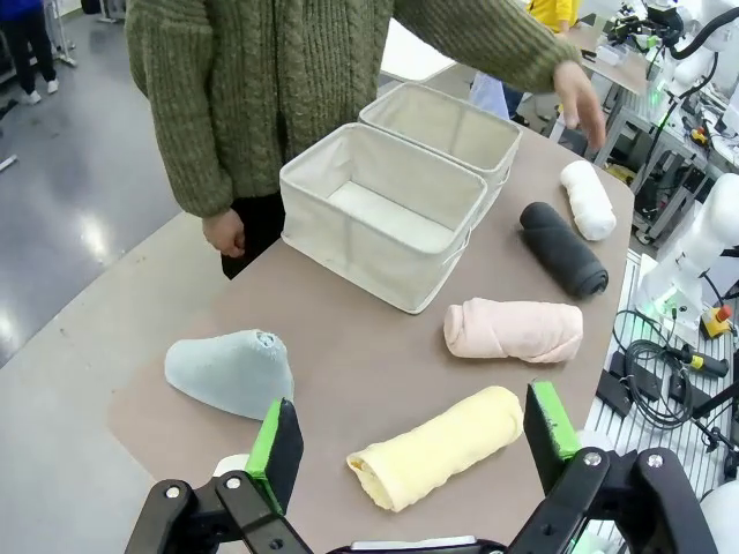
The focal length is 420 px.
From this vantage point, how far off is pixel (75,357) (millimeters)? A rough figure will do.

1385 millimeters.

What distance is pixel (101,536) from the camera at (millimeters)? A rough figure will do.

1012 millimeters.

For pixel (71,225) and pixel (420,498), which is farther from the camera?

Pixel (71,225).

the depth at pixel (103,313) (millimeters)? A rough figure will do.

1528 millimeters.

Pixel (314,331) — depth (millimeters)? A rough figure will do.

614 millimeters.

Pixel (435,446) — depth (millimeters)? A rough figure will do.

456 millimeters.

